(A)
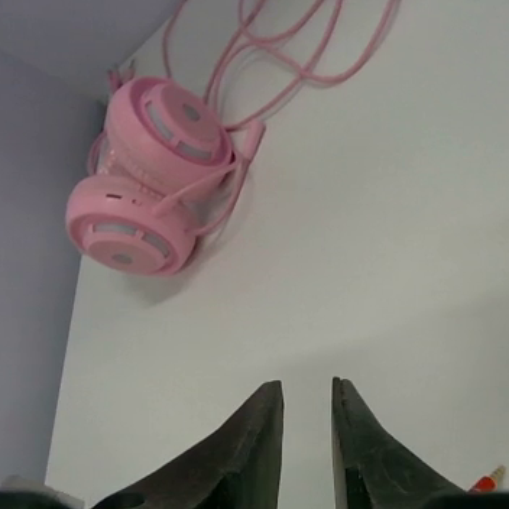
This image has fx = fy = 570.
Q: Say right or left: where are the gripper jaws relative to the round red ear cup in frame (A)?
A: right
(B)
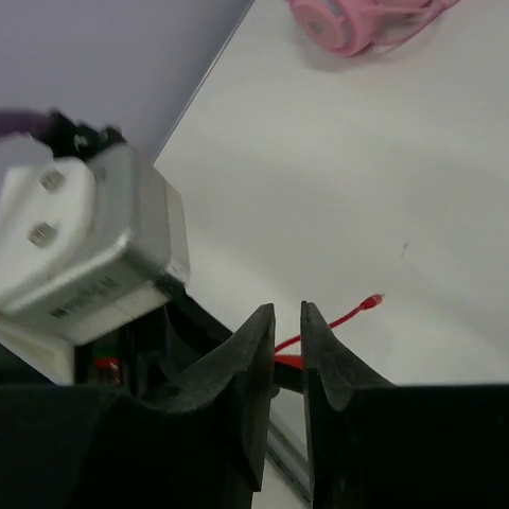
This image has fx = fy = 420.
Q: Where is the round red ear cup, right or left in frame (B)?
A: right
